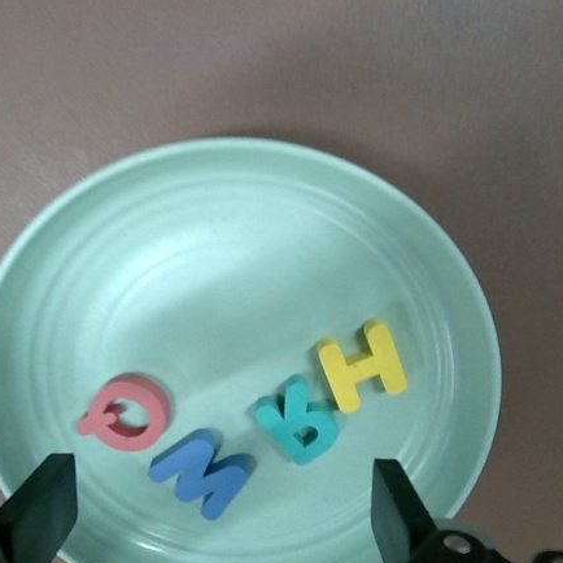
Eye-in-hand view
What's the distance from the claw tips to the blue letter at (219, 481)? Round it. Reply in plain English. Straight-line range from the fingertips to the blue letter at (219, 481): 6 cm.
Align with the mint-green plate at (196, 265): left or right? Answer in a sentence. Horizontally, the mint-green plate at (196, 265) is offset from the gripper to the left.
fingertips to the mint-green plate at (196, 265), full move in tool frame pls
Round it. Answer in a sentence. Move the gripper 1 cm to the left, 7 cm up and 4 cm forward.
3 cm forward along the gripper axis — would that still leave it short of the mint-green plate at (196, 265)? Yep
